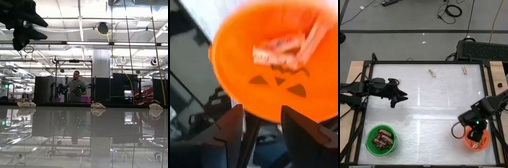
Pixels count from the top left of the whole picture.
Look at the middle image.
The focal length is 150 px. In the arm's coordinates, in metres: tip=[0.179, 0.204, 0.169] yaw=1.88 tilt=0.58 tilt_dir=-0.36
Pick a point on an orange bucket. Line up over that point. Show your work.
Orange bucket: at (323, 93)
Spot straight below the gripper: (298, 22)
Error right in the picture ≈ 0.052 m
Error up in the picture ≈ -0.049 m
Picture right, in the arm's axes = (cos(yaw), sin(yaw)) = (cos(1.88), sin(1.88)) = (-0.304, 0.953)
Picture up, in the arm's axes = (-sin(yaw), cos(yaw)) = (-0.953, -0.304)
Move = error right × picture right + error up × picture up = 0.052 × (-0.304, 0.953) + (-0.049) × (-0.953, -0.304) = (0.031, 0.064) m
Goal = tip + move = (0.179, 0.204) + (0.031, 0.064) = (0.210, 0.268) m
Distance to move = √(0.031² + 0.064²) = 0.071 m
Already lined up (within 0.02 m)? 0.071 ≥ 0.02, so no
